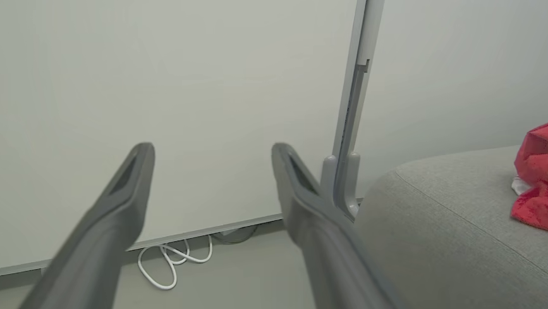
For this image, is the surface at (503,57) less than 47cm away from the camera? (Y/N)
N.
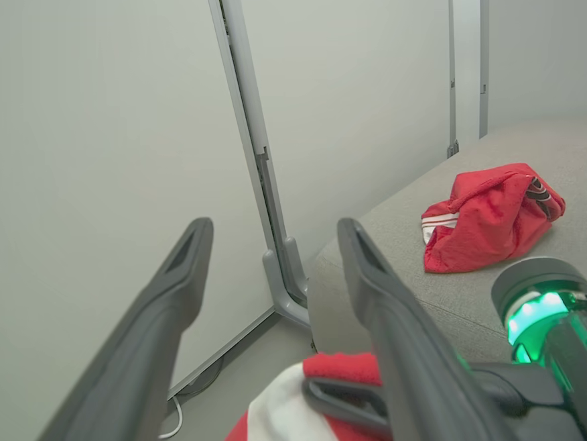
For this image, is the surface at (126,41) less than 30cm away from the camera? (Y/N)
N.
